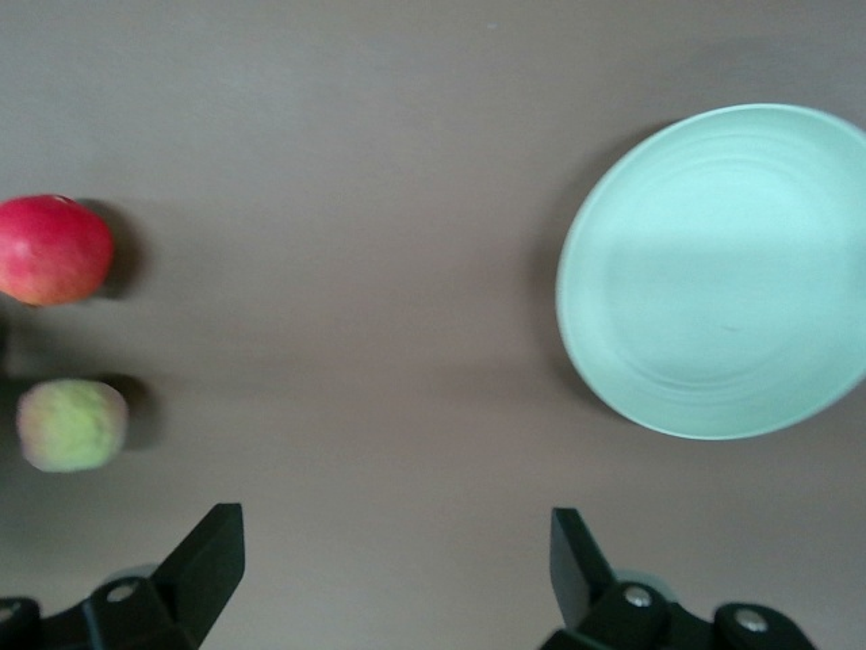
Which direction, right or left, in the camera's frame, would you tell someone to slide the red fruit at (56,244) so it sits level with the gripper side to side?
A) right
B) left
A
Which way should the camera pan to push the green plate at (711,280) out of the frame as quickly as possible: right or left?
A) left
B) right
A
